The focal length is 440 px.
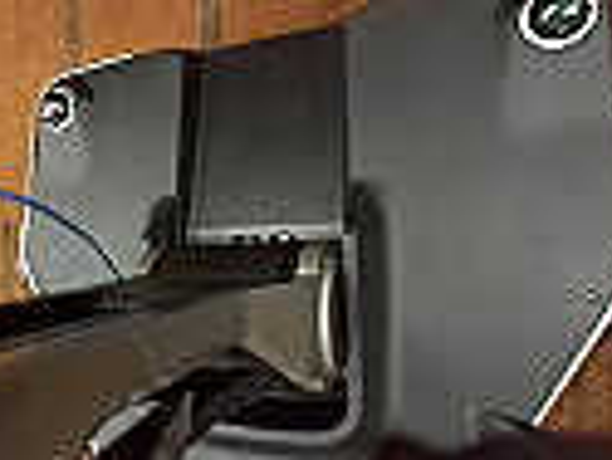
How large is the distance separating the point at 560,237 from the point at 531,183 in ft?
0.158

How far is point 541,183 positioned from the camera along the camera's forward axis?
37.6 centimetres

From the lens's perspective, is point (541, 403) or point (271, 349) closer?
point (271, 349)

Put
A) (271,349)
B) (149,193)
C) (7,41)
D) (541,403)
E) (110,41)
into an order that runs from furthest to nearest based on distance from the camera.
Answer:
1. (7,41)
2. (110,41)
3. (149,193)
4. (541,403)
5. (271,349)

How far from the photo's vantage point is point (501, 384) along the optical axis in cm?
36.4

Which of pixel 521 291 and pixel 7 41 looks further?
pixel 7 41

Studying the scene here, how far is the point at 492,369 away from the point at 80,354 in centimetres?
32.5

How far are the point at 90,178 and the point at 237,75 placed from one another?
0.218 m

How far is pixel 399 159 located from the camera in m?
0.403

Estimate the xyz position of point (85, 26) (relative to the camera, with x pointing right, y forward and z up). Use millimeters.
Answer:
(-446, 862, 413)

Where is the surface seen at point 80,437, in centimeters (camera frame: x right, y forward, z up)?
(-7.4, 13.9, -6.8)

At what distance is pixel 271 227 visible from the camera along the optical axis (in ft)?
1.522

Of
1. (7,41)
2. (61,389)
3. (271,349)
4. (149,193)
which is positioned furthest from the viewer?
(7,41)

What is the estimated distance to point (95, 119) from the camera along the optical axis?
51.9cm

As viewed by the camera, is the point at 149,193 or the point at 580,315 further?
the point at 149,193

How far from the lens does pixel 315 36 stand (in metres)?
0.490

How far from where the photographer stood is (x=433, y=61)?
1.321 feet

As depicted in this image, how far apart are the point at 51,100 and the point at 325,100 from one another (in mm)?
338

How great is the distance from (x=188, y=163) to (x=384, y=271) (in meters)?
0.252

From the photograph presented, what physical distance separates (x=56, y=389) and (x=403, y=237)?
31.0cm

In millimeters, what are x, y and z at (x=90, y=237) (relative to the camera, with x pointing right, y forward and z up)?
(-254, 503, -9)

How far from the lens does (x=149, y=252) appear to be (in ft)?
1.250

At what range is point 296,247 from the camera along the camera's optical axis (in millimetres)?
348
